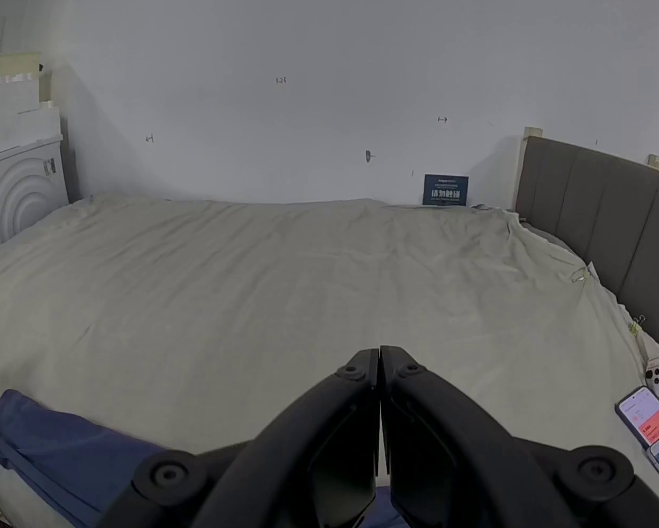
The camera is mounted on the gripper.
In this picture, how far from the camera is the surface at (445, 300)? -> The depth is 21.3 in.
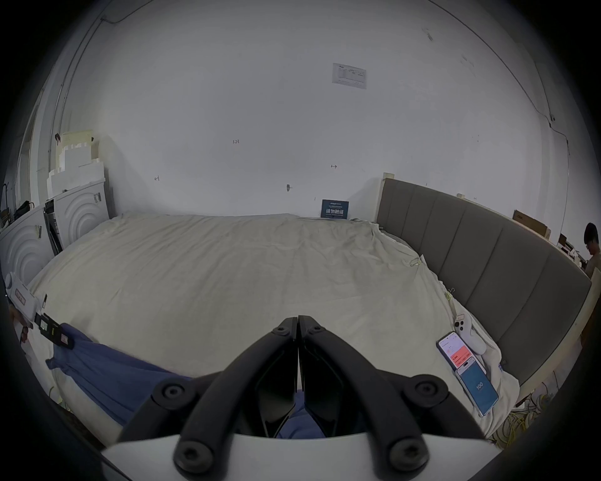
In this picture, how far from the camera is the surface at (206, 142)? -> The depth is 36.0 in.
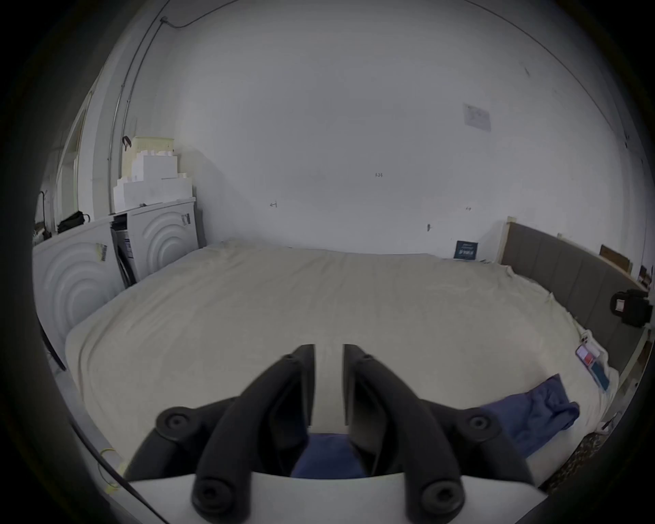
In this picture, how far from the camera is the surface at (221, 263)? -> The depth is 33.9 in.
